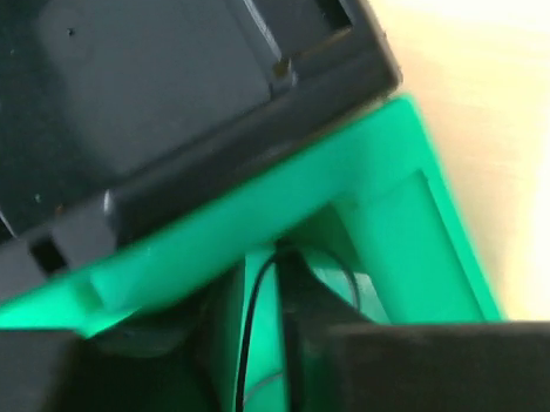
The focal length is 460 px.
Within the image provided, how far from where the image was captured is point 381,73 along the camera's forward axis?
0.085 m

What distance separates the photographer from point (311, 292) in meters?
0.096

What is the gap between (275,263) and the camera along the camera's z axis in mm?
116

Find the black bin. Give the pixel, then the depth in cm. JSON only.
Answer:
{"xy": [134, 38], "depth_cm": 13.9}

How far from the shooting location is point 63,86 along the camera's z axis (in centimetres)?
15.3

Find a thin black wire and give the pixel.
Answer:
(244, 366)

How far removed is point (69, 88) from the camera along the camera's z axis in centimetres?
15.2

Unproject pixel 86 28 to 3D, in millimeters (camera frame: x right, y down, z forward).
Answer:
(-59, -56, 142)

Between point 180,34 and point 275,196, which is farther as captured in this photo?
point 180,34

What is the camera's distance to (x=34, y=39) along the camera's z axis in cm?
14.9

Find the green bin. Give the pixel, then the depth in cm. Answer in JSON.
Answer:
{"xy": [414, 202], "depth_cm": 9.3}

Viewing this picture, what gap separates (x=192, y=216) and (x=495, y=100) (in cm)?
8.7

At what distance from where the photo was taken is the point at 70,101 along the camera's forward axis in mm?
154

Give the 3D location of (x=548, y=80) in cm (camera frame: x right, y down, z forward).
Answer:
(6.7, -3.1, 11.1)

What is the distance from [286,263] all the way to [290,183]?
1.60 inches

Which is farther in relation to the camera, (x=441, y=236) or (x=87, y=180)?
(x=87, y=180)

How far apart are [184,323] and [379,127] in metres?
0.050

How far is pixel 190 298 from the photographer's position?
0.090 metres

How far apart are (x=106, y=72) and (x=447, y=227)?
0.113m

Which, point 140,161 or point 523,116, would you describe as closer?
point 523,116
